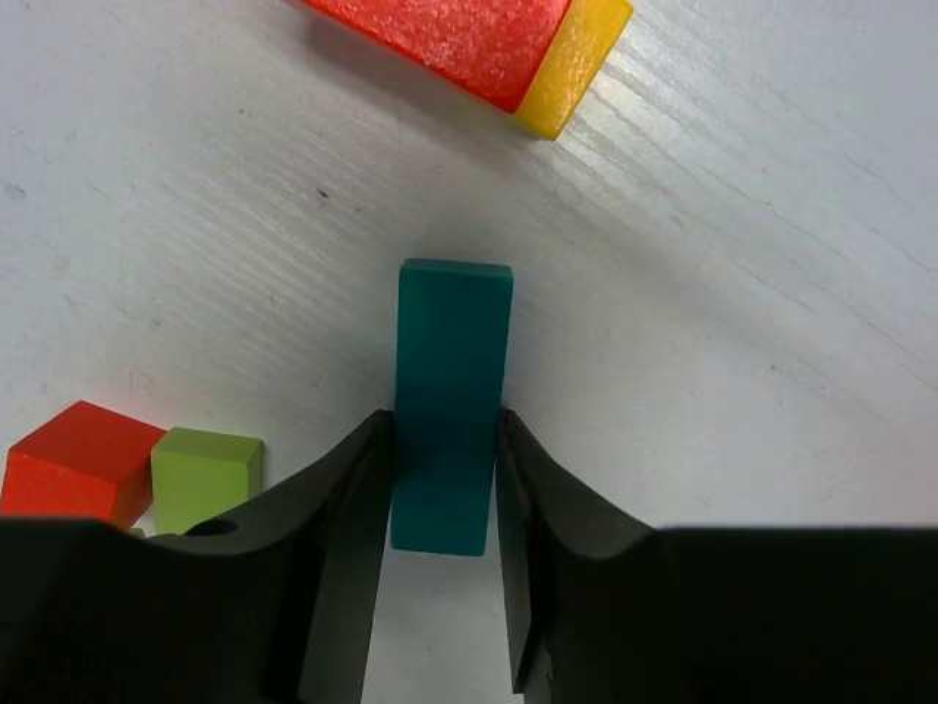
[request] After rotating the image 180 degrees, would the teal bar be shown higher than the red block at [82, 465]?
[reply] No.
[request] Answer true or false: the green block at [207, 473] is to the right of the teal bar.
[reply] False.
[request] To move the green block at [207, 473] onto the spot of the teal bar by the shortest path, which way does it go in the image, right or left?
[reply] Right.
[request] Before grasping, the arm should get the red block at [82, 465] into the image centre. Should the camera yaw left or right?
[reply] Left.
